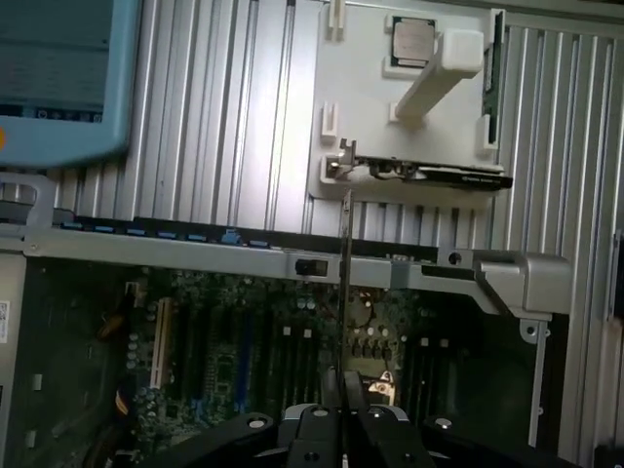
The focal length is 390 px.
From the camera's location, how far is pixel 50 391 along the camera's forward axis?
10.64 inches

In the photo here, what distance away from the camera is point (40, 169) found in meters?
0.361

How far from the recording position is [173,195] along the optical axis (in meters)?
0.395

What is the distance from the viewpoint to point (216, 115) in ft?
1.323

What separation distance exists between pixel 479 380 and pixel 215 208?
0.299 meters

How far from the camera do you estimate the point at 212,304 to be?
1.256ft

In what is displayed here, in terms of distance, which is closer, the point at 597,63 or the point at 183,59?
the point at 183,59

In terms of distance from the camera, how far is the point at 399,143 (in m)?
0.404

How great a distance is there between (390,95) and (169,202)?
25.8 cm

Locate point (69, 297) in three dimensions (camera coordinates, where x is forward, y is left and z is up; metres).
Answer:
(0.282, 0.179, -0.044)

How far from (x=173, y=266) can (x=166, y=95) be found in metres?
0.250

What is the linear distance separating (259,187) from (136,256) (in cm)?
19.1

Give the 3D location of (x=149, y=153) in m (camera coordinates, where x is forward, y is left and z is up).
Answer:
(0.396, 0.167, 0.088)

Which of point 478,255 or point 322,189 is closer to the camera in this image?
point 478,255

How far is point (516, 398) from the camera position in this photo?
26.6 centimetres

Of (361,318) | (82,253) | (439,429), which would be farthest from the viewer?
(361,318)

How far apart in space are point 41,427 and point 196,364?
0.450 ft

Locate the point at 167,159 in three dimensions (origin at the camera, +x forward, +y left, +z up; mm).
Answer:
(397, 149, 82)

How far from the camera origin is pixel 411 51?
0.396 metres

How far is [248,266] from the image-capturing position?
23.4 centimetres

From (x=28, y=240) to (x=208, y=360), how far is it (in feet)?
0.676

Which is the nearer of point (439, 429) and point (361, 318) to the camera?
point (439, 429)

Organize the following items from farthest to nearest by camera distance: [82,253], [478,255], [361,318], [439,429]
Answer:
[361,318]
[478,255]
[82,253]
[439,429]
